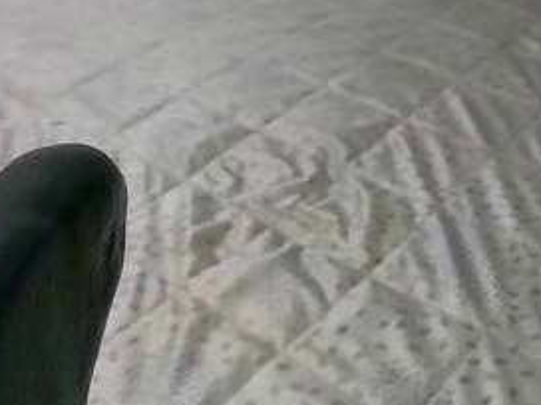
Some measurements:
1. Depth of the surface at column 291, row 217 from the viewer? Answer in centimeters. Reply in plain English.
That's 65.0 cm.
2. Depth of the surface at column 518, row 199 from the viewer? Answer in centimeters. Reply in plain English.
That's 65.6 cm.
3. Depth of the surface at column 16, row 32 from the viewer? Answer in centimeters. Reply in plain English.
That's 90.0 cm.
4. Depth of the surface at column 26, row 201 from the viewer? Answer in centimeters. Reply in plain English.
That's 8.4 cm.
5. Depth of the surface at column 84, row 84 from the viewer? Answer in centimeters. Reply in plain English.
That's 81.7 cm.
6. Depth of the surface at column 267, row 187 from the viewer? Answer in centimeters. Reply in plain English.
That's 68.0 cm.
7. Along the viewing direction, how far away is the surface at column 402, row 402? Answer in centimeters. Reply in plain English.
51.1 cm, roughly.
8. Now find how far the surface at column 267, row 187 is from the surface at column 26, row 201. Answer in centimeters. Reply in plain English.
The distance is about 59.6 cm.
